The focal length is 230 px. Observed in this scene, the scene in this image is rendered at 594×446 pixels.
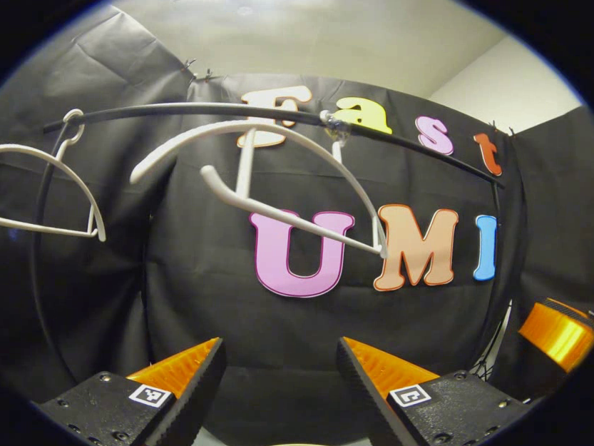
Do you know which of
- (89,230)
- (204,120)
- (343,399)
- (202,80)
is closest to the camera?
(89,230)

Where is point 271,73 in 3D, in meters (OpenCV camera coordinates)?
(-0.104, -0.800, 0.849)

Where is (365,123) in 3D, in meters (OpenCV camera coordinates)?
(0.259, -0.424, 0.749)

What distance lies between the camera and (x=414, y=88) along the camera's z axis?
5.876 feet

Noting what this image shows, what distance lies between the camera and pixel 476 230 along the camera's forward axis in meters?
0.65

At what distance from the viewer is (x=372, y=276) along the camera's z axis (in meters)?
0.63

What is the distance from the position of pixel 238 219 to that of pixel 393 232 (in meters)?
0.46

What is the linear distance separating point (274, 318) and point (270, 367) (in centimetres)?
19.8

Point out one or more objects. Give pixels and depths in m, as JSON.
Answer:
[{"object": "black rail", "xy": [169, 109], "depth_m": 0.206}, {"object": "angle", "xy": [245, 167], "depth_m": 0.127}]

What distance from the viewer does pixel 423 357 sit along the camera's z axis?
56.5 cm

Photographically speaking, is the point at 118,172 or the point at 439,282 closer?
the point at 118,172

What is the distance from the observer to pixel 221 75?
2.814 feet

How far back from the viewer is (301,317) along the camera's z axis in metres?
0.60

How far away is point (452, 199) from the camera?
26.69 inches

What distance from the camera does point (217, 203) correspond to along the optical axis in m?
0.65

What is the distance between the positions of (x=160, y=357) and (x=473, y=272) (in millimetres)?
1146

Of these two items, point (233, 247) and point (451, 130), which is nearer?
point (233, 247)

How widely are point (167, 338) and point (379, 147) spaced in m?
1.00
